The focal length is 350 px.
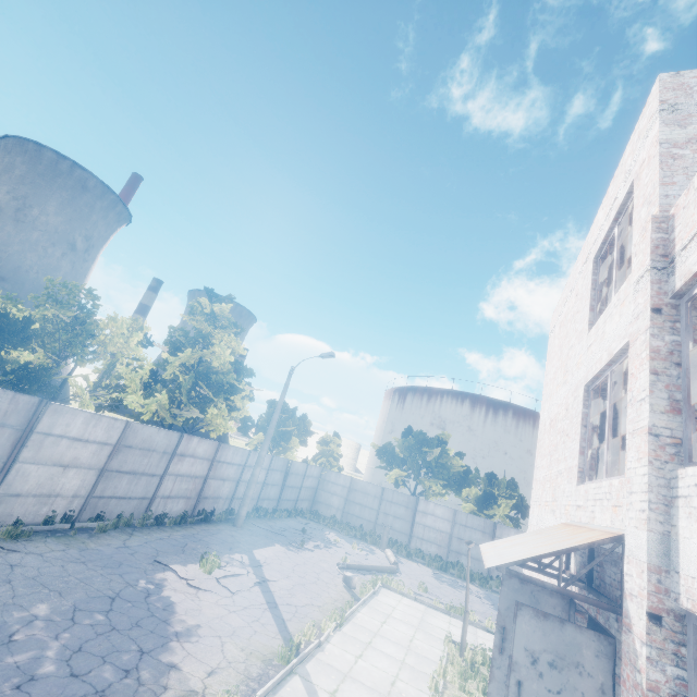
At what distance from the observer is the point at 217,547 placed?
14.0 meters

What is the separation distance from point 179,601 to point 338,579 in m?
7.49

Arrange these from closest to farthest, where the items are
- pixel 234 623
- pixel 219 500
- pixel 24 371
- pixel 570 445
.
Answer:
pixel 570 445
pixel 234 623
pixel 24 371
pixel 219 500

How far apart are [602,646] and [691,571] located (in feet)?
7.09

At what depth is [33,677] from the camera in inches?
219

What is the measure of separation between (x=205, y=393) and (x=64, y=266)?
241 ft

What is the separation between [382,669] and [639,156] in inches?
509

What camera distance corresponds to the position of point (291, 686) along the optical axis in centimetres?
718

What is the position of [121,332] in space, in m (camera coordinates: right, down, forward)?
(-12.55, -0.87, 19.27)

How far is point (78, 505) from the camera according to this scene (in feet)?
39.8

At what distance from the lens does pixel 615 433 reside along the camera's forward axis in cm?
964

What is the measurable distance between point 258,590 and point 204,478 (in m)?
7.85

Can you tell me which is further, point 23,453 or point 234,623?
point 23,453

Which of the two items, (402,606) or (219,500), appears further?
(219,500)

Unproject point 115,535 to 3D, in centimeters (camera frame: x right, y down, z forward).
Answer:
(-817, 657, 1225)

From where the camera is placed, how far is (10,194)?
63.9 meters

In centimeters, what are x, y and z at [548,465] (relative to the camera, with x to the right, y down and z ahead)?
(597, 350, 1041)

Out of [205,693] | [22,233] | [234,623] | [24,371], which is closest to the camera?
[205,693]

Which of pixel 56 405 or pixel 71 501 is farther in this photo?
pixel 71 501

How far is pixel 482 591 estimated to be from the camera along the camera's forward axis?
20.2 metres

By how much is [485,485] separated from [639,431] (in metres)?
31.9

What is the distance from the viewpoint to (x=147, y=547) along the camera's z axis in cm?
1205

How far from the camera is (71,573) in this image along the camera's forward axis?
893cm
